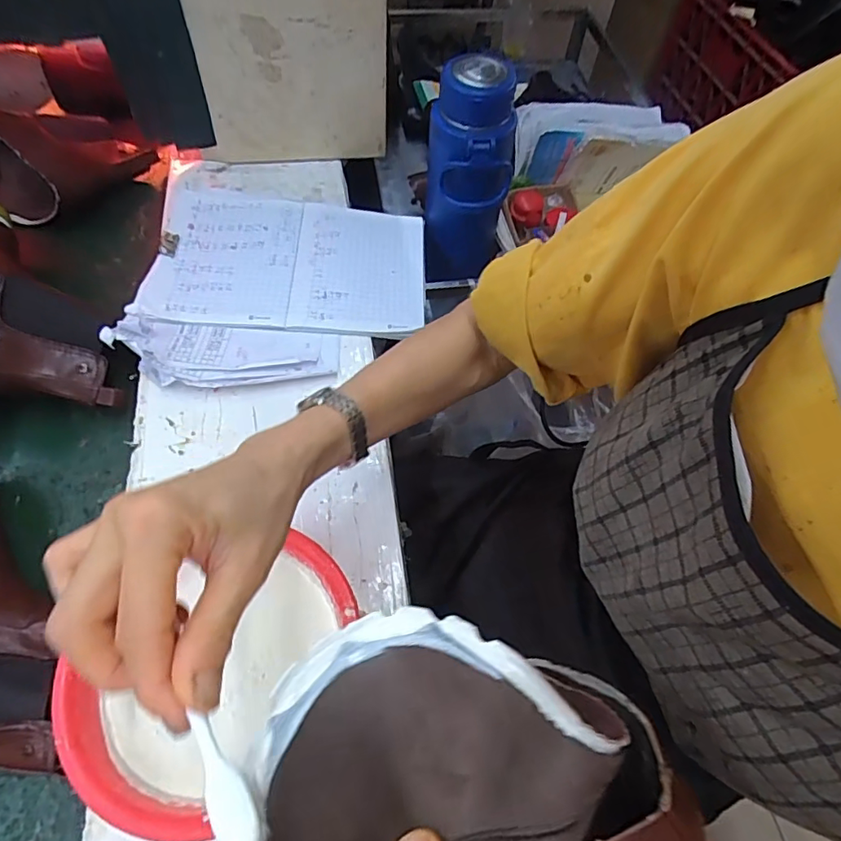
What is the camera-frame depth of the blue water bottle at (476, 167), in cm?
64.7
